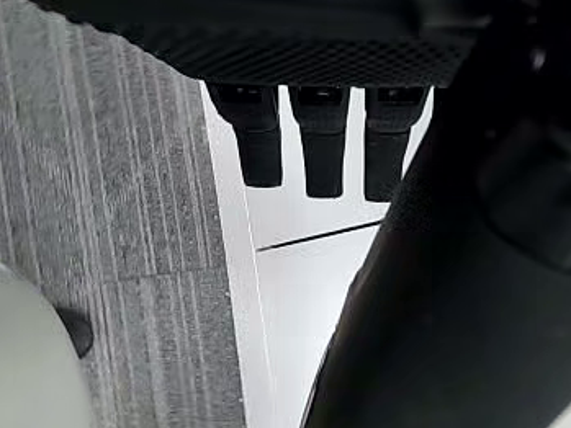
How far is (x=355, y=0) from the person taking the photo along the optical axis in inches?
1.96

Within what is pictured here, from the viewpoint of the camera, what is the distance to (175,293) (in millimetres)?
663

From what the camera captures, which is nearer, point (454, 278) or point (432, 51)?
point (454, 278)

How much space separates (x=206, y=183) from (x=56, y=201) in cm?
18.3

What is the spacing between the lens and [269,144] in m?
0.152

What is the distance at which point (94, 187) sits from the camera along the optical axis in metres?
0.641

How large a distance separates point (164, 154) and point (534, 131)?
67.3cm

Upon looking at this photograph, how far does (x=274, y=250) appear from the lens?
562mm

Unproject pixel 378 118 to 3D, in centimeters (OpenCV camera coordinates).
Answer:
(2.4, -2.5, 12.4)

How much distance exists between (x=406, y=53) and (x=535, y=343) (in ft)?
0.149

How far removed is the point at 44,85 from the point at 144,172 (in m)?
0.149

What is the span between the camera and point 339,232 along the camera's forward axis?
1.446 feet

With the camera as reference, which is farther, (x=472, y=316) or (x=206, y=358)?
(x=206, y=358)

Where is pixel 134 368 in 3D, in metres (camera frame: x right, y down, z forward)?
(-0.186, 0.194, 0.632)

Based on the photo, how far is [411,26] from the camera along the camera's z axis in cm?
5.3

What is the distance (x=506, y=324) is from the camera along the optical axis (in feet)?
0.154

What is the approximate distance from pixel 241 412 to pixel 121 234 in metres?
0.289

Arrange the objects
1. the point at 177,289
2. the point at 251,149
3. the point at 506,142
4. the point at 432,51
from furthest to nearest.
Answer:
the point at 177,289 → the point at 251,149 → the point at 432,51 → the point at 506,142

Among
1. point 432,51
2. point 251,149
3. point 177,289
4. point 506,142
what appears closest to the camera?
point 506,142

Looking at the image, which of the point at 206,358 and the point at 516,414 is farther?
the point at 206,358

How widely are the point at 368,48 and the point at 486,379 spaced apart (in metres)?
0.048

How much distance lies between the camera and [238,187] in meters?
0.636

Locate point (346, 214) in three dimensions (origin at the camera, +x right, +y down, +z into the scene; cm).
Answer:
(5.4, 0.0, 42.5)
